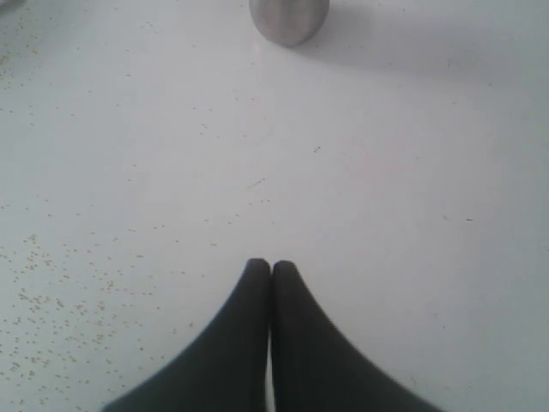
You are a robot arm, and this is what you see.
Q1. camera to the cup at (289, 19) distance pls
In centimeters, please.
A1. 37.5 centimeters

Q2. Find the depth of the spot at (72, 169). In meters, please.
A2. 0.368 meters

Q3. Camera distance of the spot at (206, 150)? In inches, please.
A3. 14.8 inches

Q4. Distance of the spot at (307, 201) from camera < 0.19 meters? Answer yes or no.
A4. No

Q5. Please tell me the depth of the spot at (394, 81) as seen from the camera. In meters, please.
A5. 0.406 meters

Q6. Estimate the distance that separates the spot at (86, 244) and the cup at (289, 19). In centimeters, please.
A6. 25.8 centimeters

